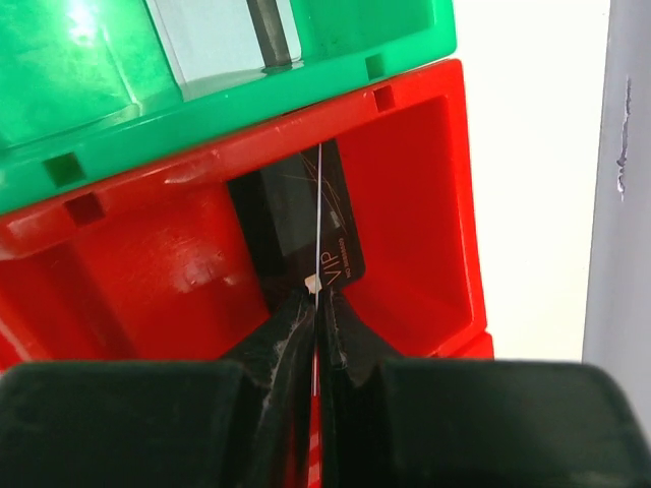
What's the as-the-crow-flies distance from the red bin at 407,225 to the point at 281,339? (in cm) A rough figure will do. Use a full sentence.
Measured point to point, the red bin at 407,225 and the point at 281,339 are 11cm apart.
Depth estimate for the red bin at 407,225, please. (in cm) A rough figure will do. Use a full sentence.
The picture puts the red bin at 407,225 at a depth of 18cm.
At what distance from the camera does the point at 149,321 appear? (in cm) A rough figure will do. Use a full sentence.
Along the camera's viewing axis, the point at 149,321 is 18cm out.
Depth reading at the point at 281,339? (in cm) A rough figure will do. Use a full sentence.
In camera coordinates, the point at 281,339 has a depth of 9cm.
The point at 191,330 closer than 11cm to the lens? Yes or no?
no
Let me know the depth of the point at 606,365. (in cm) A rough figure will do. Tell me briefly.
The point at 606,365 lies at roughly 44cm from the camera.
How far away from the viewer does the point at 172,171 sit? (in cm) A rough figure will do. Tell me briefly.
Measured from the camera, the point at 172,171 is 10cm away.
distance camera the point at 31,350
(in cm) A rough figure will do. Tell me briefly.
From the lens, the point at 31,350 is about 12cm away.
